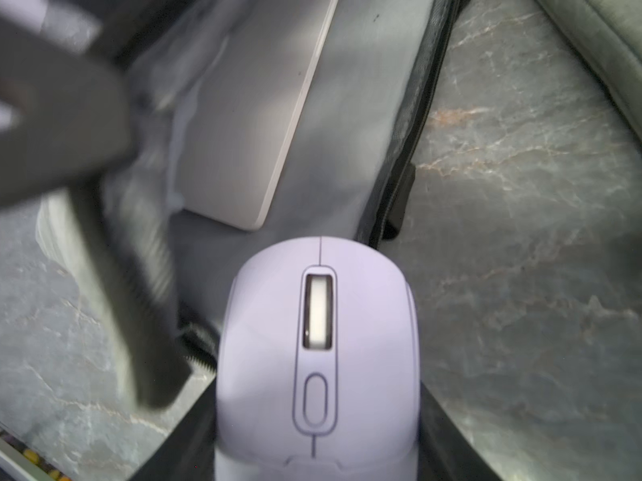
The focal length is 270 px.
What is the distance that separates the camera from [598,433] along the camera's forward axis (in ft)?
0.431

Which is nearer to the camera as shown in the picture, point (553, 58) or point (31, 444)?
point (553, 58)

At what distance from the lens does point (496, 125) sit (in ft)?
0.549

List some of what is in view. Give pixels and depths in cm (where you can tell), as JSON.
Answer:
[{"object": "silver laptop", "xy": [258, 125]}, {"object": "lilac mouse", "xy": [318, 354], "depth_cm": 6.8}]

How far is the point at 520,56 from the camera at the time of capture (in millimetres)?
170

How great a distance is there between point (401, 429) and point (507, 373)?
0.112 m

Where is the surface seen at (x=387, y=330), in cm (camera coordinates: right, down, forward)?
(1.8, 2.2, 7.3)

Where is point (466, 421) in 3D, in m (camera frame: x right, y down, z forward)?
(0.076, 0.089, 0.147)

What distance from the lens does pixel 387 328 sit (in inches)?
2.87

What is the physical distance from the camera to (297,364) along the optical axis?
67 millimetres

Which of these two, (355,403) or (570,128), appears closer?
(355,403)

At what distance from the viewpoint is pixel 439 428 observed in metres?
0.071

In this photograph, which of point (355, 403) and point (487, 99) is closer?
point (355, 403)

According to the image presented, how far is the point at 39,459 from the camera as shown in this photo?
0.236 meters

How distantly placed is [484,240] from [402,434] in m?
0.125

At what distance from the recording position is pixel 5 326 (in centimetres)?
28.7
